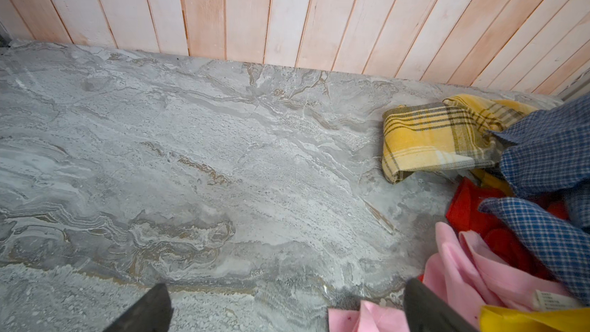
As the image shows it, is the plaid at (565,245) left or right of the pink garment at (472,279)?
Answer: Right
To bring the cloth at (437,135) to the plaid, should the robot move it toward the left or the right side of the image?
Answer: Right
Would getting the cloth at (437,135) to the plaid involve moving it closer to the camera or farther from the camera?
Answer: Closer
In image coordinates, must the pink garment at (472,279) move up or down to reach the cloth at (437,135)?
Answer: Up
